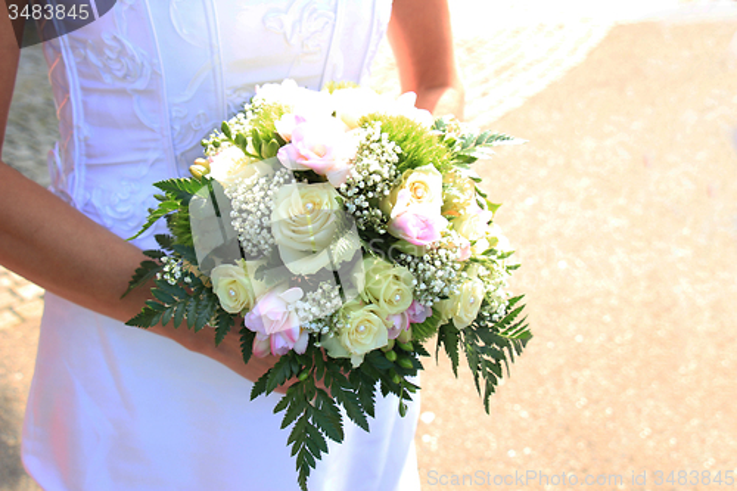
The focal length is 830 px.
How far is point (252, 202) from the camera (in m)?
0.586
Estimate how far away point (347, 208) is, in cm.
60.0
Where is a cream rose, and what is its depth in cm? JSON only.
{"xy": [310, 227], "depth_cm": 57.0}
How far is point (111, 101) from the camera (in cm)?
71.3
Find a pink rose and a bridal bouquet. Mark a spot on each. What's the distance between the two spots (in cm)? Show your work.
Pink rose: pixel (320, 149), depth ≈ 58.8 cm
Bridal bouquet: pixel (338, 252), depth ≈ 58.2 cm
Gap in the image plane ≈ 7.4 cm
Depth gap = 58.8 - 58.2 = 0.6 cm
Straight-line distance = √(gap in the image plane² + depth gap²) = √(7.4² + 0.6²) = 7.4 cm
